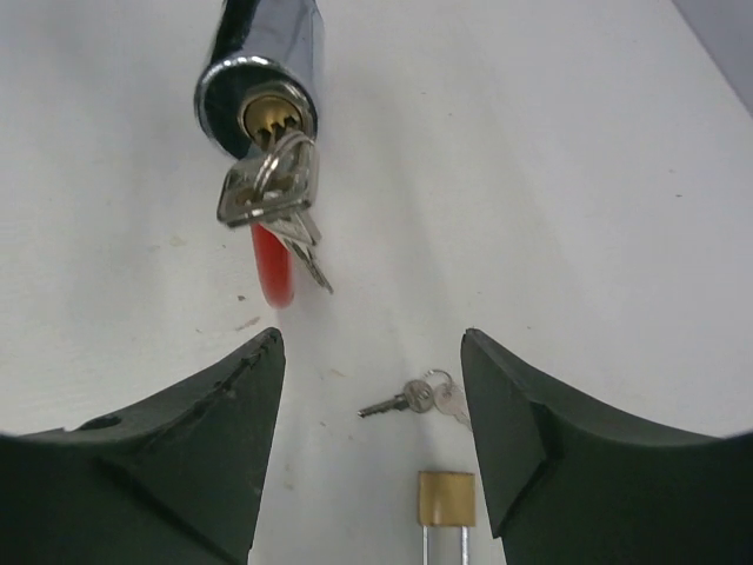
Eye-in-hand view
Are my finger tips less than 20cm off from the small key seen at 417,397?
1. Yes 2. No
1. Yes
